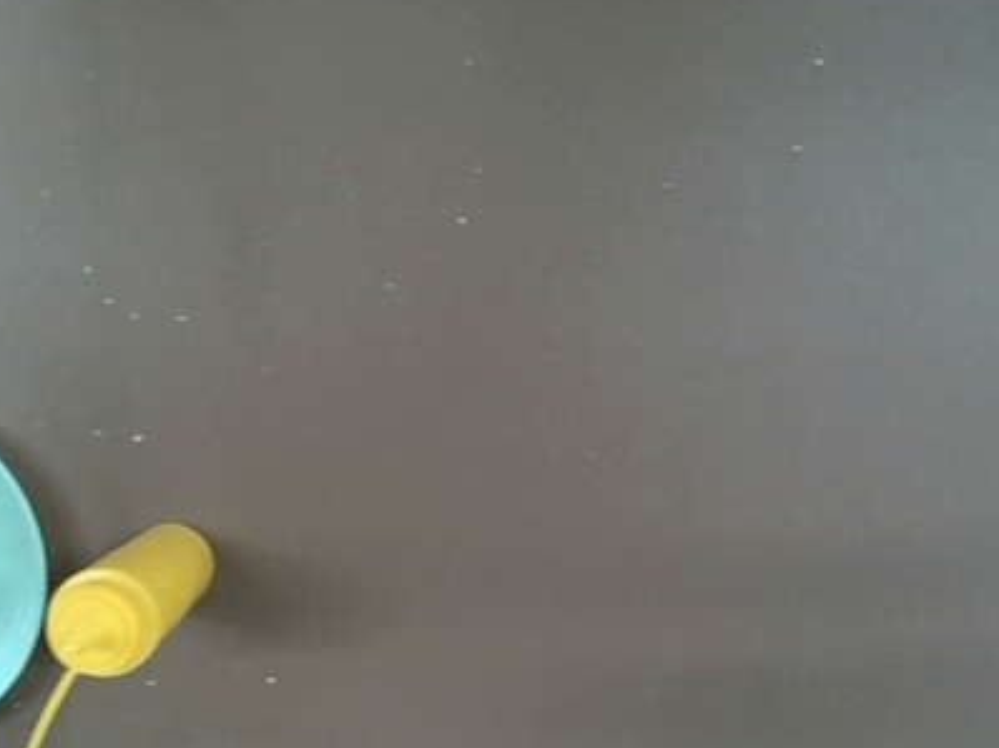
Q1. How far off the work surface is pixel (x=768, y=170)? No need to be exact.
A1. 0 cm

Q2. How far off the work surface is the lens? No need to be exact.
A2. 54 cm

